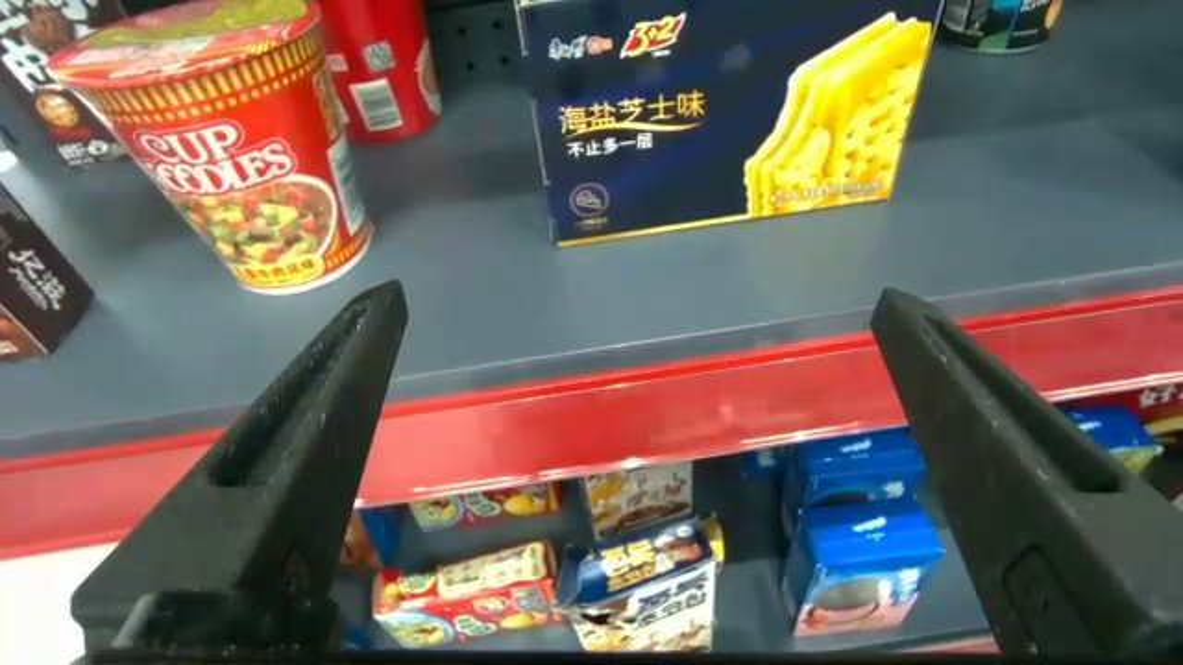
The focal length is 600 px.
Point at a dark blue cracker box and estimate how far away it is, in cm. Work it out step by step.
Location: (729, 120)
Edges: (533, 122), (910, 122)
Size in the image = 910 - 533 = 377 px
Physical size ≈ 16.6 cm
Depth = focal length * physical size / size in the image = 600 * 16.6 / 377 = 26.4 cm
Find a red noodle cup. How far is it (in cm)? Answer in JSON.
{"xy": [233, 150], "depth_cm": 22.4}
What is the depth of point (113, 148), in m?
0.394
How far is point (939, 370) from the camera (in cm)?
10.0
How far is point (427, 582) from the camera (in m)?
0.524
